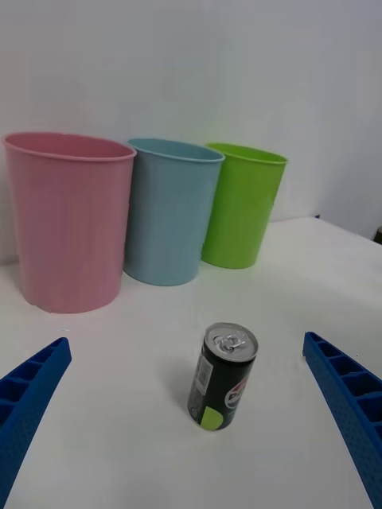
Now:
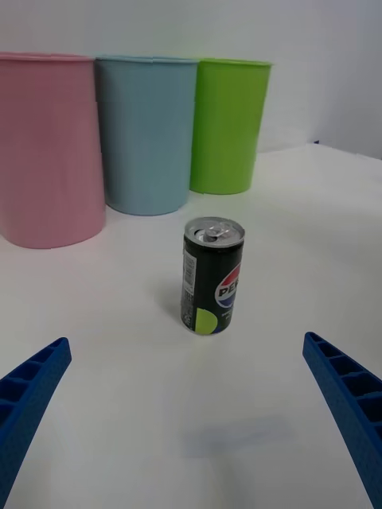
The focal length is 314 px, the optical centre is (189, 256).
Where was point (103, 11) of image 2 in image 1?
[144, 103]
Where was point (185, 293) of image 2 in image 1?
[197, 391]
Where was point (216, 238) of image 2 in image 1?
[232, 348]
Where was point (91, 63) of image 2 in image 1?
[132, 159]
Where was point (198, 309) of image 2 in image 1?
[207, 407]
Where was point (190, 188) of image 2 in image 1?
[201, 259]
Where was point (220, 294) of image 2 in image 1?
[230, 398]
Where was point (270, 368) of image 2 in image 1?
[269, 475]
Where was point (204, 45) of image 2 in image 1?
[227, 132]
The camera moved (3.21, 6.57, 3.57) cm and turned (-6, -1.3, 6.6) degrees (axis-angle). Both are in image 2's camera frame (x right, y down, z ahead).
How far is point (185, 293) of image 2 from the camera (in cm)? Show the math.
Match in image 1: (197, 391)
Lens distortion: small
Without the rotation = (197, 391) rotated by (6, 1.3, -6.6) degrees = (217, 352)
Disparity in y = 352 - 293 = 59 px
Pixels from centre = 352 - 256 = 96 px
Depth = (focal length * move down - pixels from centre * move ahead) / disparity = (314 * 6.57 - 96 * 3.57) / 59 = (2062.98 - 342.72) / 59 = 1720.26 / 59 = 29.2 cm
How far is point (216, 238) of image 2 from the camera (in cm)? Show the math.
Match in image 1: (232, 348)
Lens distortion: small
Without the rotation = (232, 348) rotated by (6, 1.3, -6.6) degrees = (246, 308)
Disparity in y = 308 - 238 = 70 px
Pixels from centre = 308 - 256 = 52 px
Depth = (focal length * move down - pixels from centre * move ahead) / disparity = (314 * 6.57 - 52 * 3.57) / 70 = (2062.98 - 185.64) / 70 = 1877.34 / 70 = 26.8 cm
